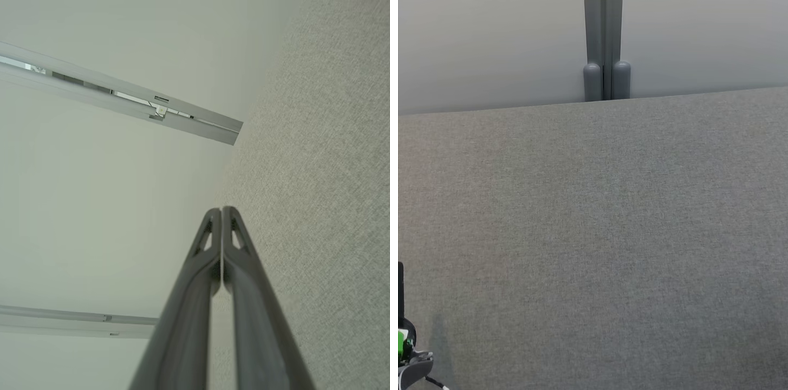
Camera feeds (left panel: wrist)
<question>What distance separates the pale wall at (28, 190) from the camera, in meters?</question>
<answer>approximately 0.826 m</answer>
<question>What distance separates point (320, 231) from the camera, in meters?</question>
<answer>approximately 0.194 m</answer>
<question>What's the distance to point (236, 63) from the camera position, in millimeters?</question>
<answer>approximately 636 mm</answer>
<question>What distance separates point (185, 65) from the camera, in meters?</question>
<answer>approximately 0.638 m</answer>
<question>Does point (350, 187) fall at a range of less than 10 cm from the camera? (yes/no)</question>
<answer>no</answer>
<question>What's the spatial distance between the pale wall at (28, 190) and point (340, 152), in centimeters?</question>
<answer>approximately 87.6 cm</answer>
